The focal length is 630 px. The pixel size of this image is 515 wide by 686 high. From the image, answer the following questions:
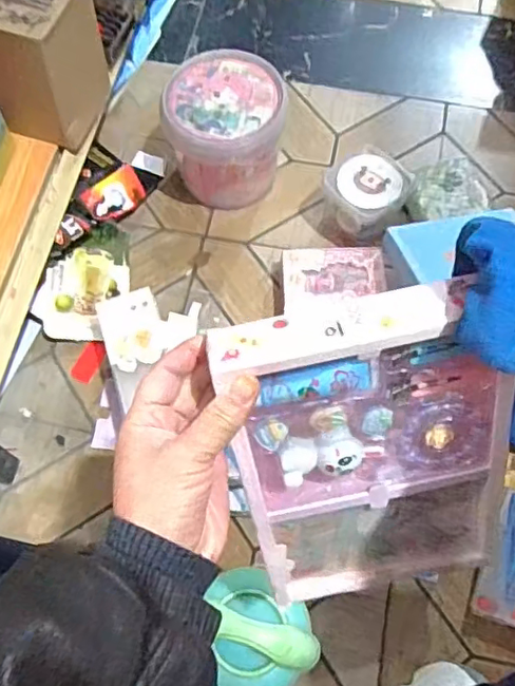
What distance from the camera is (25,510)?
695 millimetres

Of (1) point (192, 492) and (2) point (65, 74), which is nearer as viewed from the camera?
(1) point (192, 492)

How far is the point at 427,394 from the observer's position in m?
0.372

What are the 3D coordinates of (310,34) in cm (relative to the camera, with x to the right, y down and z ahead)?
(8.1, -47.0, 98.4)

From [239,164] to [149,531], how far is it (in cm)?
56.0

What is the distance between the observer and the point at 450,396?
37.4 centimetres

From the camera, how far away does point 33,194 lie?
28.63 inches

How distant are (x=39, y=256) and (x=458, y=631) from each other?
0.609 m

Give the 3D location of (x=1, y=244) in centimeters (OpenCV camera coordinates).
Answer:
(-28.6, -11.0, 69.9)

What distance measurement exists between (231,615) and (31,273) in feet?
1.389

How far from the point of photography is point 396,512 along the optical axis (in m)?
0.440

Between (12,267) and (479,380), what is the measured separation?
52.6 cm

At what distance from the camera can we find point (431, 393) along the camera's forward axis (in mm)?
372

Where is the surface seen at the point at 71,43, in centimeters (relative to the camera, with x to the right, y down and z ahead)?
(-19.4, -31.0, 66.3)

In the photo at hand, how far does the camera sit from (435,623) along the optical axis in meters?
0.647

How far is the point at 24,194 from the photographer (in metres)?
0.726

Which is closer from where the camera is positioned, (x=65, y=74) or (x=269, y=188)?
(x=65, y=74)

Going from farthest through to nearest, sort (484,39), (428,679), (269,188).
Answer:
(484,39)
(269,188)
(428,679)

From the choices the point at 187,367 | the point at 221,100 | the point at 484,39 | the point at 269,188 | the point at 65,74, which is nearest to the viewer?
the point at 187,367

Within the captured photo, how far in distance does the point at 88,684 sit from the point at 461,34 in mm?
1025

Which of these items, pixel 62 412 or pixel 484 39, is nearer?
pixel 62 412

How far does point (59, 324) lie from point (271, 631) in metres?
0.439

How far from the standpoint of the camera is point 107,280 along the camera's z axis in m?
0.806
